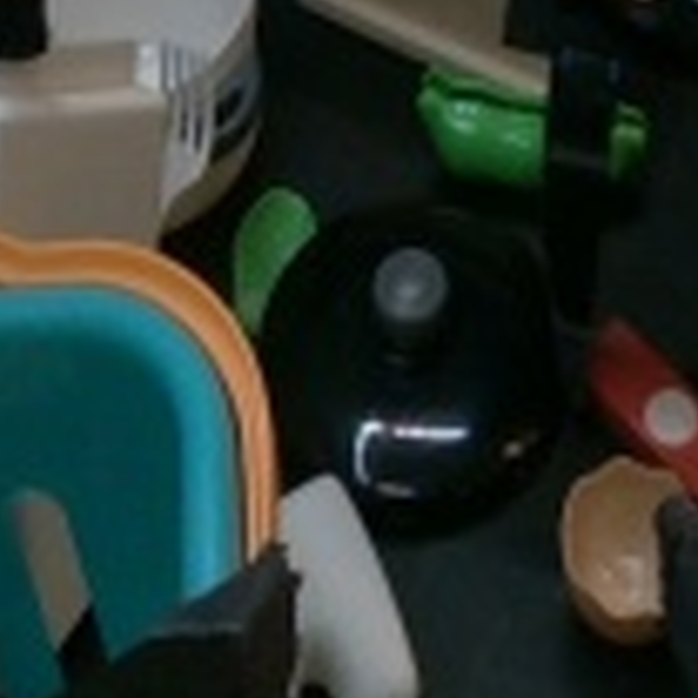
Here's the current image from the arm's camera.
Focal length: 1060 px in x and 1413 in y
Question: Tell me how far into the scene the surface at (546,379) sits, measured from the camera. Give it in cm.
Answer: 37.3cm

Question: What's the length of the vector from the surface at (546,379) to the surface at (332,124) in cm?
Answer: 15.0cm

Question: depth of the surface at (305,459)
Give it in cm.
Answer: 36.1cm

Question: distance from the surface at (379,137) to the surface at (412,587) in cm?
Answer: 17.3cm

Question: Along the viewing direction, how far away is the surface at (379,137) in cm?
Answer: 46.3cm

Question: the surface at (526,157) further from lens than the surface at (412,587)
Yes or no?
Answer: yes

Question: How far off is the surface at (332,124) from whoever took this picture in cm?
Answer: 47.1cm

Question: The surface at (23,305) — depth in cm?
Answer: 23.6cm

